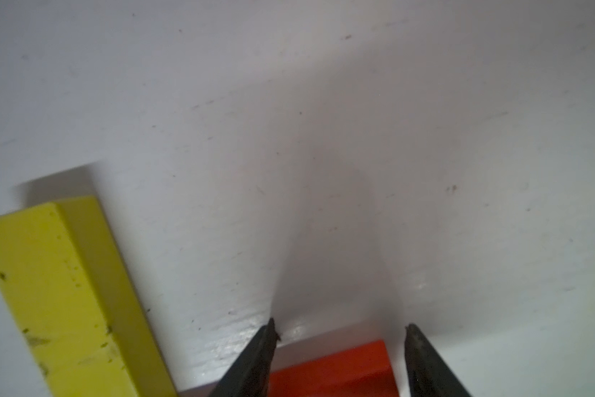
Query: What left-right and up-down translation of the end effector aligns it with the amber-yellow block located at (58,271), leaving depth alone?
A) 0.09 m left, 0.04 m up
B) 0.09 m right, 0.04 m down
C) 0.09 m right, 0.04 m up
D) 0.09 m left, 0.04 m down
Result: A
